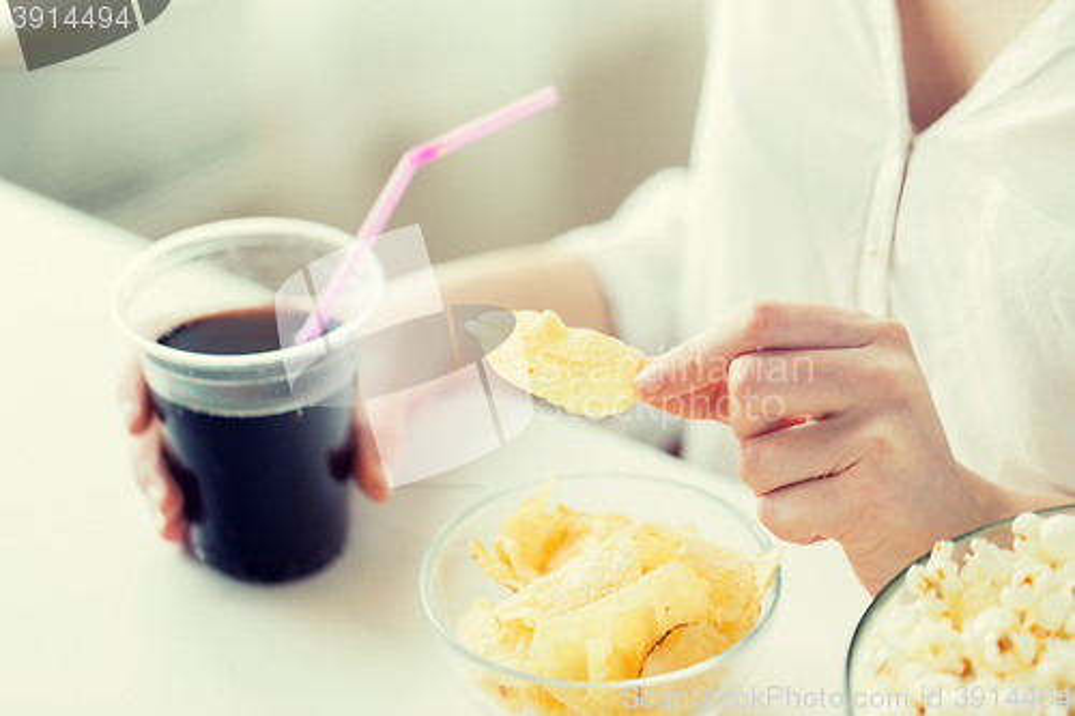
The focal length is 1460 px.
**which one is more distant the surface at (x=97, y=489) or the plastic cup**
The surface at (x=97, y=489).

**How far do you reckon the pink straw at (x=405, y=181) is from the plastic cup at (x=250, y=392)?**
0.098 meters.

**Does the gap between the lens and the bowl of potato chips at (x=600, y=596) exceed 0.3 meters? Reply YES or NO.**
YES.

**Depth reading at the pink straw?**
0.553 meters.

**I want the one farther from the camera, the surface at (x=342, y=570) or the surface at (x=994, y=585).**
The surface at (x=342, y=570).

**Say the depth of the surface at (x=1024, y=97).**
0.611 meters.

